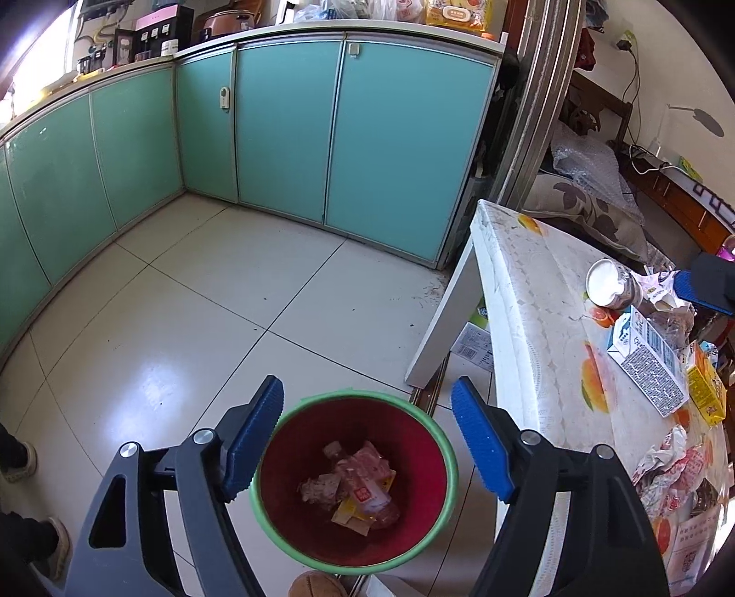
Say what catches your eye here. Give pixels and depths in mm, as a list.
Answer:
- plastic bottle [368, 492]: 383 mm
- tiled floor [184, 299]: 720 mm

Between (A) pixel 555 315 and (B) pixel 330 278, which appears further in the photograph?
(B) pixel 330 278

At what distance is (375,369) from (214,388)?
0.392 metres

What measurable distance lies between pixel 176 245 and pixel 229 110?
54.9 cm

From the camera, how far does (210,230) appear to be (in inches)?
37.57

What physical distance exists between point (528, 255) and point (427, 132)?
0.565 m

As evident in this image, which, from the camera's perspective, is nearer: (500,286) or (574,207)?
(500,286)

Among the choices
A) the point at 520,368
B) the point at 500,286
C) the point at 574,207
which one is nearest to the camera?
the point at 520,368

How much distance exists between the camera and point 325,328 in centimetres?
74.0

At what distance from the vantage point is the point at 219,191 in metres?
1.056

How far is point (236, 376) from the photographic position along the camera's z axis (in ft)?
1.966

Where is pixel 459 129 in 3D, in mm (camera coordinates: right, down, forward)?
(240, -473, 606)

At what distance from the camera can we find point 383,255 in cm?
97.7

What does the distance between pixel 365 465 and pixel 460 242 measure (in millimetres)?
715

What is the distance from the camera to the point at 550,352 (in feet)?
0.586

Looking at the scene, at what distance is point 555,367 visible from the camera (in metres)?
0.170

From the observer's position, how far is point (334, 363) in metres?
0.673

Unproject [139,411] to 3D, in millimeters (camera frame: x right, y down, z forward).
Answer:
(-545, 243, 476)
